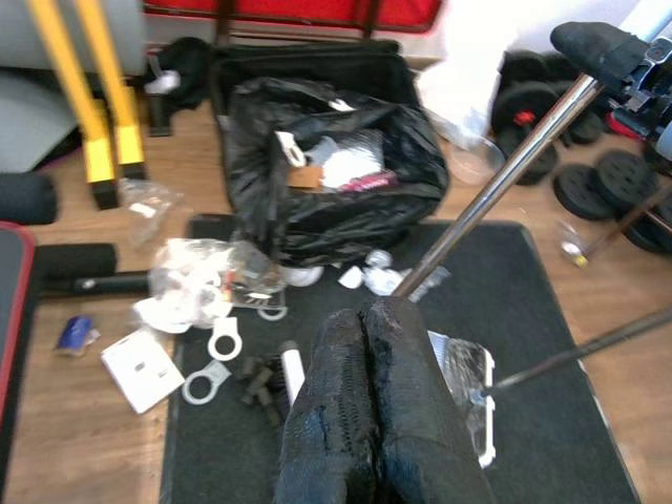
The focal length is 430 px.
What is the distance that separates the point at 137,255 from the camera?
935mm

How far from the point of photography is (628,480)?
91.0cm

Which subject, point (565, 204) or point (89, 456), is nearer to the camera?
point (89, 456)

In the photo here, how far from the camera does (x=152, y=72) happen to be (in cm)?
116.1

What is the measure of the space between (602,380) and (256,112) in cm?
102.7

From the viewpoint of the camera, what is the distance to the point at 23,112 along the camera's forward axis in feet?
2.962

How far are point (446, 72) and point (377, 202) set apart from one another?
0.587 metres

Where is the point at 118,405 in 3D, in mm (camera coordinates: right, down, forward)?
(-412, 282, 777)

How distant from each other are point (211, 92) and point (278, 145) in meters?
0.174

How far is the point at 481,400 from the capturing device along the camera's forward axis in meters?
0.844

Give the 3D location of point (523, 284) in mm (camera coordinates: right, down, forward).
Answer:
(468, 81, 1096)

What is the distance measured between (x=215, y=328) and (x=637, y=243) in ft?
3.969

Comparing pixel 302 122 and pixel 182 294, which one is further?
pixel 302 122

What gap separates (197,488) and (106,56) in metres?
0.882

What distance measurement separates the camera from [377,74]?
3.418ft

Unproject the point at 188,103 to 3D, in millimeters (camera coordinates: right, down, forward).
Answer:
(-430, -417, 1183)

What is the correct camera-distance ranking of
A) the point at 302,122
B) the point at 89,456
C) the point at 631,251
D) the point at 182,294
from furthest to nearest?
1. the point at 631,251
2. the point at 302,122
3. the point at 182,294
4. the point at 89,456

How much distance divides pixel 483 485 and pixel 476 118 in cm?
132.3

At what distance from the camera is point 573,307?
3.613ft

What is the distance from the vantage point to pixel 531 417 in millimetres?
932

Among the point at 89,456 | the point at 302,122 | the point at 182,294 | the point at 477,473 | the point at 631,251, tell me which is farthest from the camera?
the point at 631,251

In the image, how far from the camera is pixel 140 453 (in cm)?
74.6

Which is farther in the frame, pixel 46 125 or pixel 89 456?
pixel 46 125
